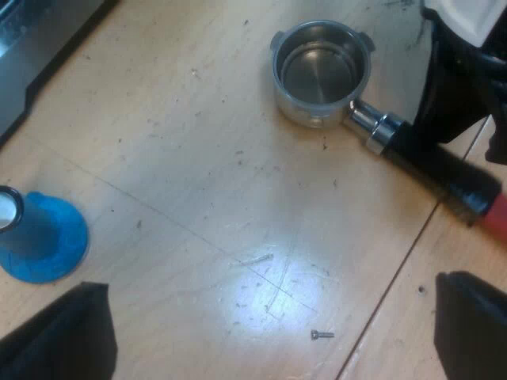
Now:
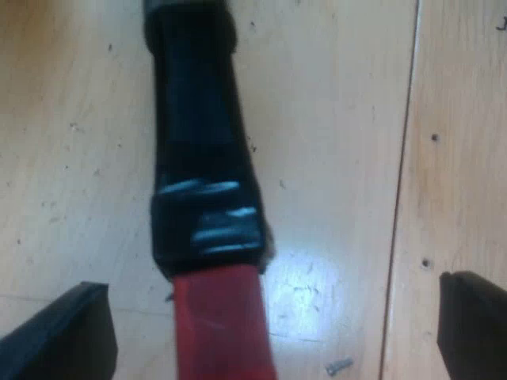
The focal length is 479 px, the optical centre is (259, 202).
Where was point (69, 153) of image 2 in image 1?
[183, 90]
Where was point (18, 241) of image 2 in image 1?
[119, 141]
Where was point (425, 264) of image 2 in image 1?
[420, 290]
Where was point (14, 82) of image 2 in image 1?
[162, 18]
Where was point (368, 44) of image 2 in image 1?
hidden
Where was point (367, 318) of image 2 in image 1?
[358, 310]
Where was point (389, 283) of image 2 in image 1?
[386, 292]
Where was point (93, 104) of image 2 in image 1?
[215, 61]
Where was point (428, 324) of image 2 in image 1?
[403, 334]
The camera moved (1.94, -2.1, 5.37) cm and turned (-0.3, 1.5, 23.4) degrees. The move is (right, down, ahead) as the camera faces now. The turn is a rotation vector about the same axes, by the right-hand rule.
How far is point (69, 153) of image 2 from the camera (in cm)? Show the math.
Match in image 1: (183, 90)
Lens distortion: small
Without the rotation = (183, 90) rotated by (0.3, -1.5, -23.4) degrees = (131, 129)
Disparity in x = 131 - 69 = 62 px
Pixels from centre = 131 - 259 = -128 px
Depth = (focal length * move right - pixels from centre * move ahead) / disparity = (479 * 1.94 - (-128) * 5.37) / 62 = (929.26 - (-687.36)) / 62 = 1616.62 / 62 = 26.1 cm
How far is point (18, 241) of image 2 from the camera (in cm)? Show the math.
Match in image 1: (119, 141)
Lens distortion: small
Without the rotation = (119, 141) rotated by (0.3, -1.5, -23.4) degrees = (92, 202)
Disparity in x = 92 - 18 = 74 px
Pixels from centre = 92 - 259 = -167 px
Depth = (focal length * move right - pixels from centre * move ahead) / disparity = (479 * 1.94 - (-167) * 5.37) / 74 = (929.26 - (-896.79)) / 74 = 1826.05 / 74 = 24.7 cm
